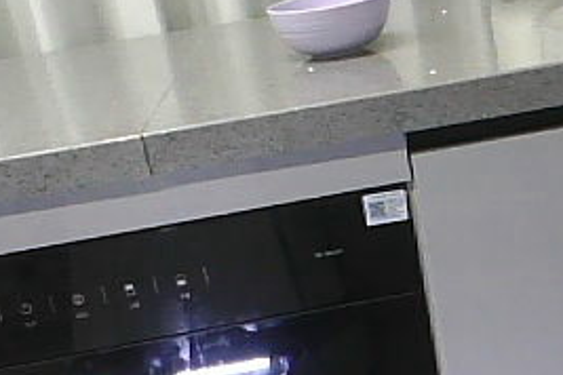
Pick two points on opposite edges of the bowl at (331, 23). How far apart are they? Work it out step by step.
Actual span ≈ 11.4 cm
Endpoints: (278, 31), (386, 15)
Span in the image = √((386 - 278)² + (31 - 15)²) = 109 px
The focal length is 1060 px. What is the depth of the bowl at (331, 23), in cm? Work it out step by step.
Distance from the camera = focal length × actual span / span in the image = 1060 × 11.4 / 109 = 110.9 cm
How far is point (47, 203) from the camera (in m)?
0.94
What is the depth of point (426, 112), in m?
0.94
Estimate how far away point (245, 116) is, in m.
0.93
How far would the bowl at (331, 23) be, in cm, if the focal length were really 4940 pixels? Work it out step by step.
Distance from the camera = focal length × actual span / span in the image = 4940 × 11.4 / 109 = 516.7 cm
